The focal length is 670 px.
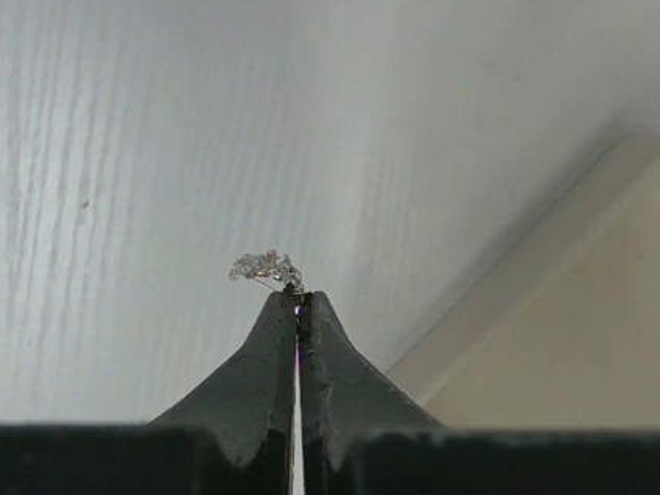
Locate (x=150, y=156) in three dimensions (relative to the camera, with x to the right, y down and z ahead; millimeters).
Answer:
(-58, -29, 213)

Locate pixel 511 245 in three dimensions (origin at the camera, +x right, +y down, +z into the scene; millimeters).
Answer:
(61, -1, 229)

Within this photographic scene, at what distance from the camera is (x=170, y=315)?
8.89 inches

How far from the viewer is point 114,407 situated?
23.2cm

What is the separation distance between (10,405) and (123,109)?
0.361ft

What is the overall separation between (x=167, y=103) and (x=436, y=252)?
101mm

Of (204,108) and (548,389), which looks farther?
(548,389)

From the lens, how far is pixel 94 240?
21.8cm

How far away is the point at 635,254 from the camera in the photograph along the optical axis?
0.229 metres

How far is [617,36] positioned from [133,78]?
6.05 inches

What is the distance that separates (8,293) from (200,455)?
20.8cm

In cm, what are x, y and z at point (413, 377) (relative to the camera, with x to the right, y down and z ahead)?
(2.7, 4.2, 22.1)

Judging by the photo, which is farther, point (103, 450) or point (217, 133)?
point (217, 133)

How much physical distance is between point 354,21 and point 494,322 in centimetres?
10.3

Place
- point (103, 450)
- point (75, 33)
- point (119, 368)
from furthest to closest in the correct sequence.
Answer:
point (119, 368), point (75, 33), point (103, 450)

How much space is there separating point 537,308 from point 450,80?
0.082 meters

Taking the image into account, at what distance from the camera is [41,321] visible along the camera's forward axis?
0.223 m

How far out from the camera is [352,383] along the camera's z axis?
9.3 centimetres

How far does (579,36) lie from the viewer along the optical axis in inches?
8.43

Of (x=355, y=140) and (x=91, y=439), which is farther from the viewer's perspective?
(x=355, y=140)

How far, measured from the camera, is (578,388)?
0.239 metres

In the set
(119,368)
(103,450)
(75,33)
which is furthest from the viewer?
(119,368)

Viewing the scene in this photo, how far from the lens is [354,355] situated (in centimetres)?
10.5
